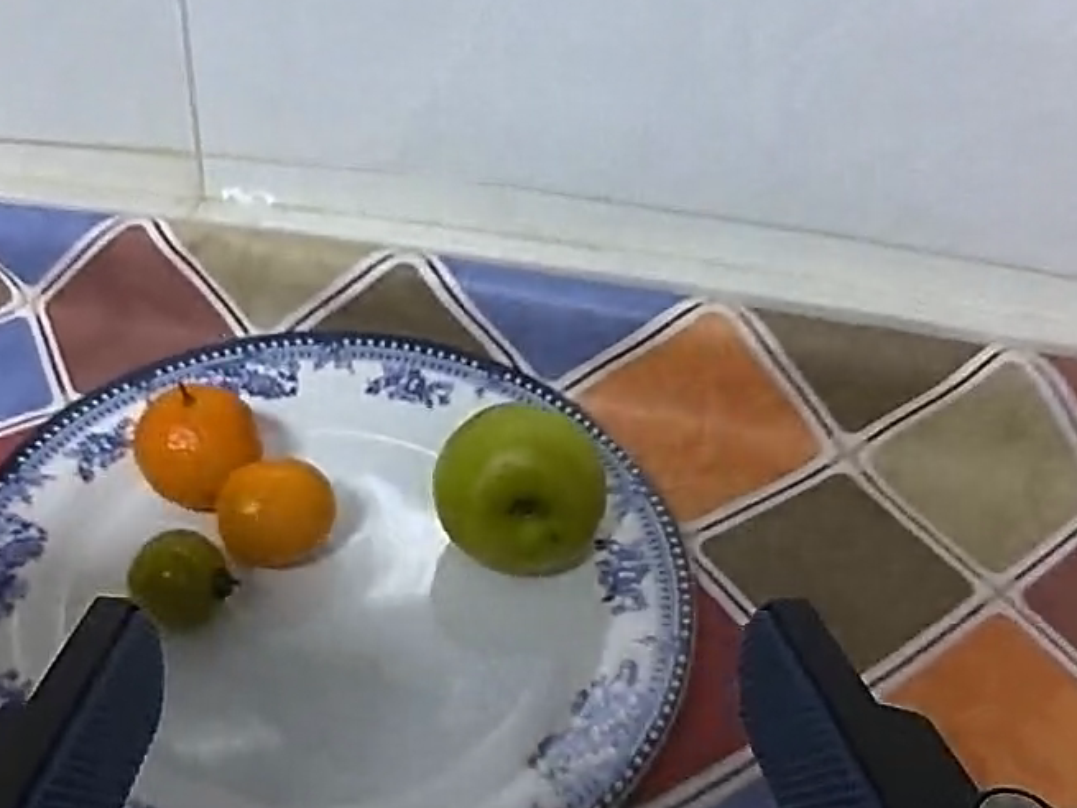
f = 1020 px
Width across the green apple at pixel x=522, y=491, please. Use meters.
0.048
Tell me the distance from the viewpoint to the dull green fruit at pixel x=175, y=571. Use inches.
10.4
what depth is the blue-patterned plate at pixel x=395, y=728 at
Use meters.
0.249
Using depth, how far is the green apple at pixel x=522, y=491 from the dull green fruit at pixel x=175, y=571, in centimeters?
9.8
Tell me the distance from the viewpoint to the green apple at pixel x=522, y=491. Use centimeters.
27.3
